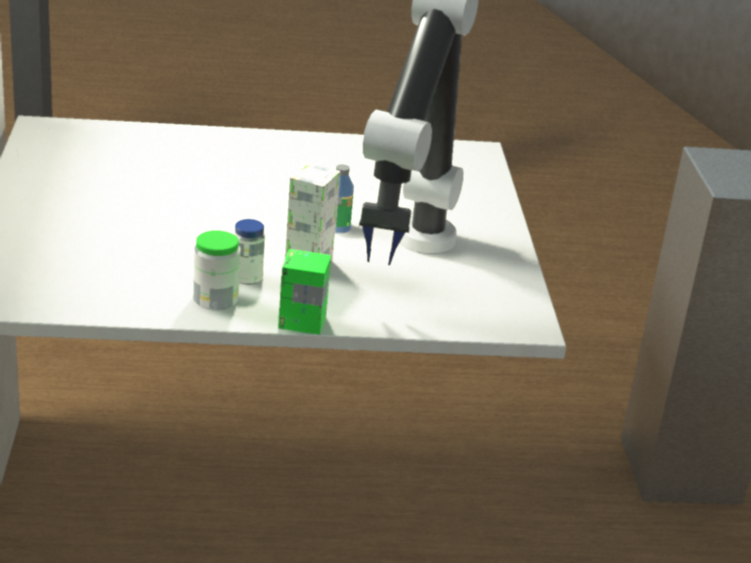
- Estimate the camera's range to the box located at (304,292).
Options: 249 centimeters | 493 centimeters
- 249 centimeters
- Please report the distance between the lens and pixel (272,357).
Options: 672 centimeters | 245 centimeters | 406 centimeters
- 406 centimeters
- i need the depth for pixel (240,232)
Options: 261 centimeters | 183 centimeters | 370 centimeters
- 261 centimeters
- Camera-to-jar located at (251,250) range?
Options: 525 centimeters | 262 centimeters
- 262 centimeters
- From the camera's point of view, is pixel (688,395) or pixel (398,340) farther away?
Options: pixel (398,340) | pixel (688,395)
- pixel (688,395)
